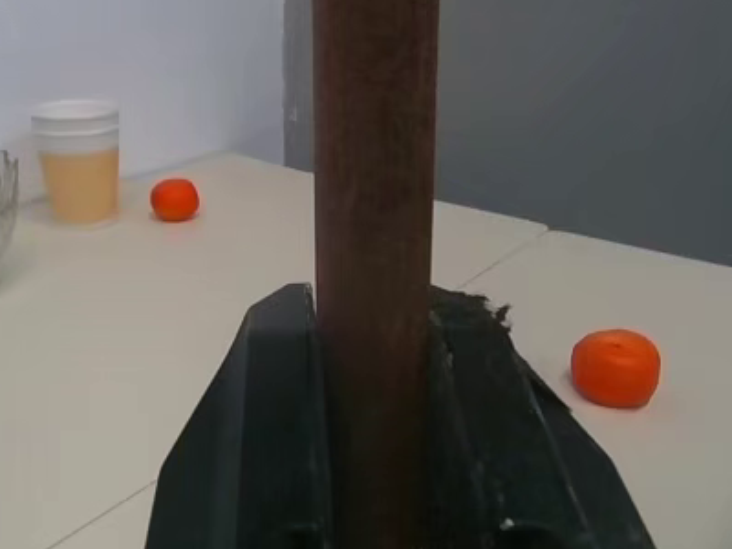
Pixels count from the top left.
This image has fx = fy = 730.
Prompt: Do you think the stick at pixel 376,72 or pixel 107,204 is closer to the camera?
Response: The stick at pixel 376,72

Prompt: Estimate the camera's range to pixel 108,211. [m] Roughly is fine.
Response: 0.63 m

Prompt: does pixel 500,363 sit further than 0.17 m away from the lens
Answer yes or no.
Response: No

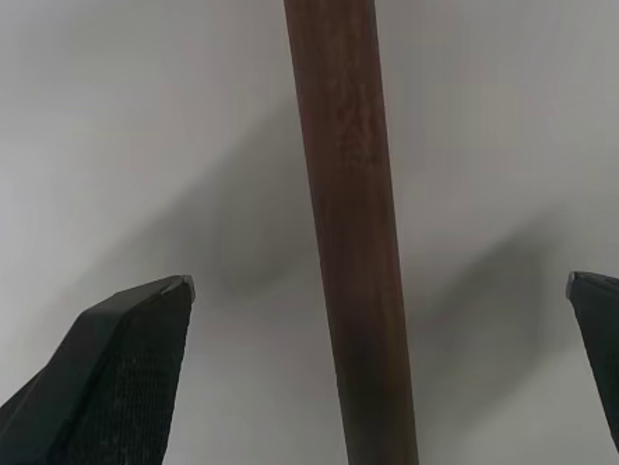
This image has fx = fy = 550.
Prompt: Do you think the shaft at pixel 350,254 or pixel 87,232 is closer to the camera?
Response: The shaft at pixel 350,254

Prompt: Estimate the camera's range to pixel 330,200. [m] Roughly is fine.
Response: 0.09 m

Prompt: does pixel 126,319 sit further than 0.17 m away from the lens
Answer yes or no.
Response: No

